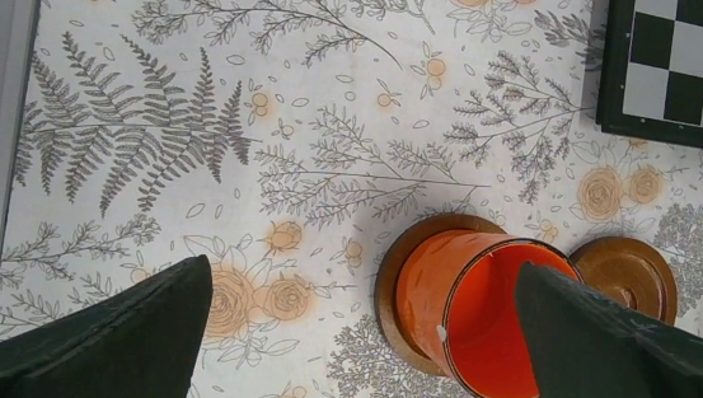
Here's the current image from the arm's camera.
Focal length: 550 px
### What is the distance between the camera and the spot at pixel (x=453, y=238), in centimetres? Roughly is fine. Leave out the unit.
32

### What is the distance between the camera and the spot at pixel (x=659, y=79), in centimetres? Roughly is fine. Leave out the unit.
38

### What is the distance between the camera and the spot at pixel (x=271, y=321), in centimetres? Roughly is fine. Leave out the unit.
34

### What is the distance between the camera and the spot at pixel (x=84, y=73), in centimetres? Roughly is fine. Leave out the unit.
31

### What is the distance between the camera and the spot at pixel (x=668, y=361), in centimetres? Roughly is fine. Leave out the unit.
8

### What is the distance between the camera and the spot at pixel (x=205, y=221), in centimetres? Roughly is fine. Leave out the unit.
33

